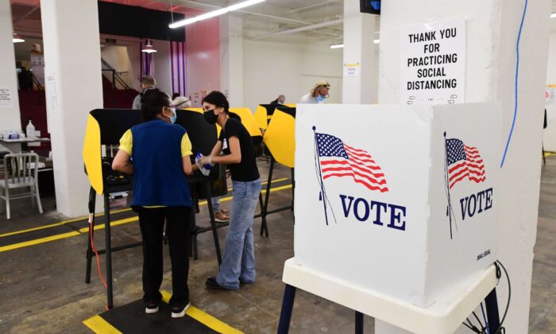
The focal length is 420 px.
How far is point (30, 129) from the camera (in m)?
6.699
